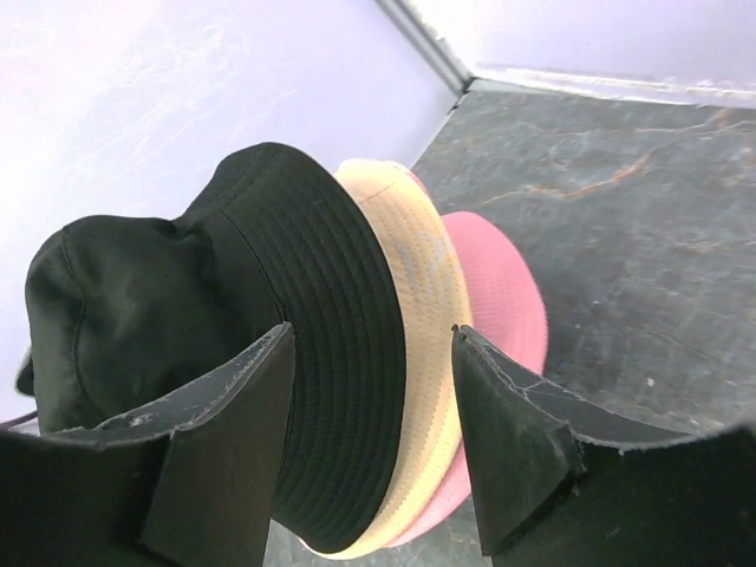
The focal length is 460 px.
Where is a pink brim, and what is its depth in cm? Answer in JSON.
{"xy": [502, 289], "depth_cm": 29.0}
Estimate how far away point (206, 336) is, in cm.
19.8
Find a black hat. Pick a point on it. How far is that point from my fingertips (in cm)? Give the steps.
Where the fingertips would meet: at (372, 337), depth ≈ 14.9 cm
Black hat: at (143, 304), depth ≈ 19.5 cm
Forward = object depth − fingertip depth = 19.5 − 14.9 = 4.6 cm
Right of the fingertips ≈ -9.8 cm
Down from the fingertips ≈ -0.9 cm
Distance = √(forward² + right² + down²) = √(4.6² + (-9.8)² + (-0.9)²) = 10.9 cm
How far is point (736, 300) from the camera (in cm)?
30.2
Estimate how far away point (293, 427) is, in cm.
22.0
